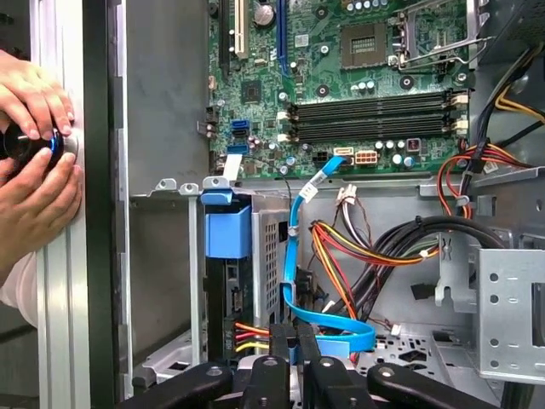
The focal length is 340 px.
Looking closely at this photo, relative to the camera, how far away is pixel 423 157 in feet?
0.968

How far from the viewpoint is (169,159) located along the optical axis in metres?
0.295

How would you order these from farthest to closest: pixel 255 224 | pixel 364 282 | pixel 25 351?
pixel 25 351, pixel 364 282, pixel 255 224

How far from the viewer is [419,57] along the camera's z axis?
0.285 metres

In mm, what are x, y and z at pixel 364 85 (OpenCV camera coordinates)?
(84, -112, 304)

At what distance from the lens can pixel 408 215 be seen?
0.311 metres

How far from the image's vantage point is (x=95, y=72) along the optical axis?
0.203 meters

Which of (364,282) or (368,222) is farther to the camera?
(368,222)

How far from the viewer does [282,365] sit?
0.108 meters

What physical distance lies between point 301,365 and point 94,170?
0.165m

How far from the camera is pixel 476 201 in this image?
0.268 meters

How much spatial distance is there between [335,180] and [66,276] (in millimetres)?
366

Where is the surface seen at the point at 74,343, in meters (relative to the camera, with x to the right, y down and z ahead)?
(-0.257, 0.175, 0.432)

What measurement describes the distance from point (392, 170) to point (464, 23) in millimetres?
137

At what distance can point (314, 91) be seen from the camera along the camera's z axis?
12.70 inches

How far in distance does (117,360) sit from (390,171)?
10.19 inches

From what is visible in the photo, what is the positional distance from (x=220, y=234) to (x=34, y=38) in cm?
44.2

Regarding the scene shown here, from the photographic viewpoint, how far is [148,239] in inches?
10.22

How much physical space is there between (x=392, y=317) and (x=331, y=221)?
108 mm

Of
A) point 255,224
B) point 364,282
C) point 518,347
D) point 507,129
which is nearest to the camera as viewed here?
point 518,347

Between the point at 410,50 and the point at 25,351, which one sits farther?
the point at 25,351

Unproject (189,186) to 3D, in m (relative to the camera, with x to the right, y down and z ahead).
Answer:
(-0.051, -0.014, 0.205)

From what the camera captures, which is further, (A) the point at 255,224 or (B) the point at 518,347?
(A) the point at 255,224
